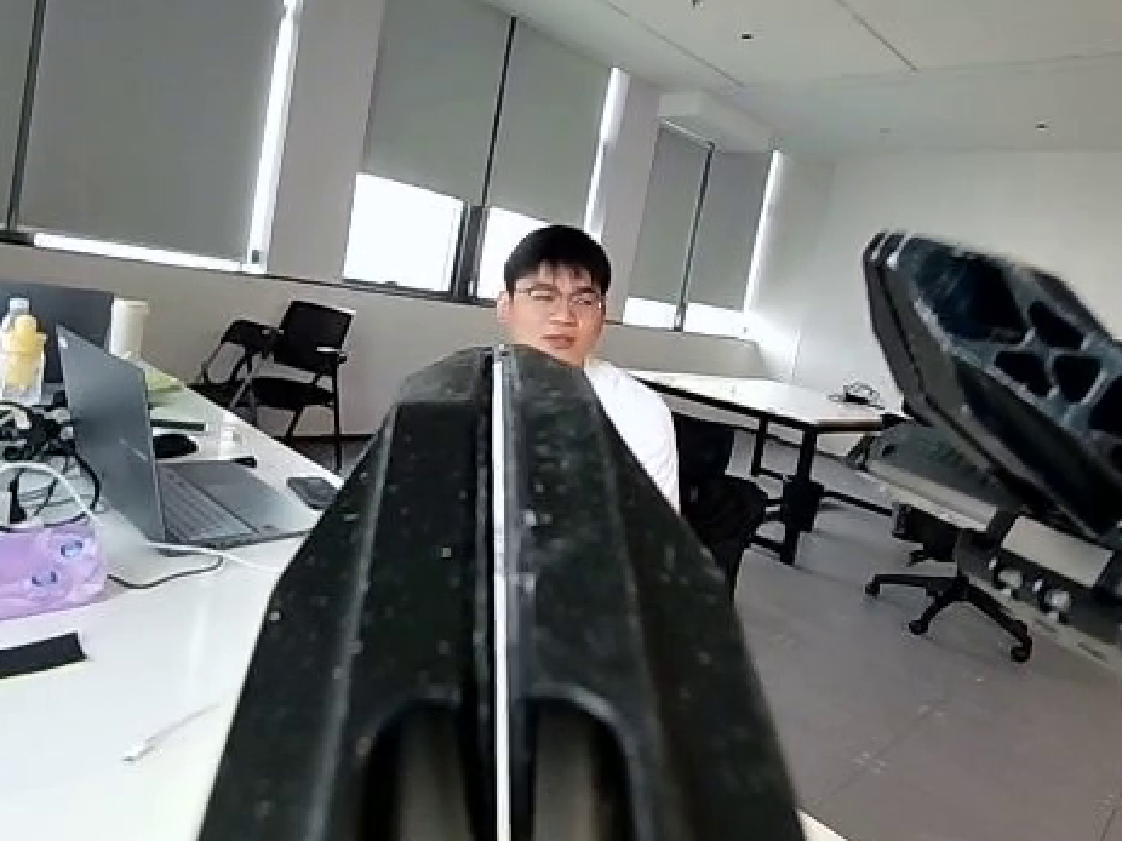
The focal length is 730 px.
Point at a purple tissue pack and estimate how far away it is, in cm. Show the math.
Pixel: (52, 568)
Edges: (31, 528), (44, 612)
Apparent span = √((44 − 31)² + (612 − 528)²) = 85 px
True span ≈ 8.4 cm
Distance from the camera = focal length × true span ÷ apparent span = 730 × 8.4 ÷ 85 = 72.1 cm
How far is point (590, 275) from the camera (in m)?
1.189
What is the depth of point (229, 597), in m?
0.831
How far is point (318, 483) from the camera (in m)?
1.259
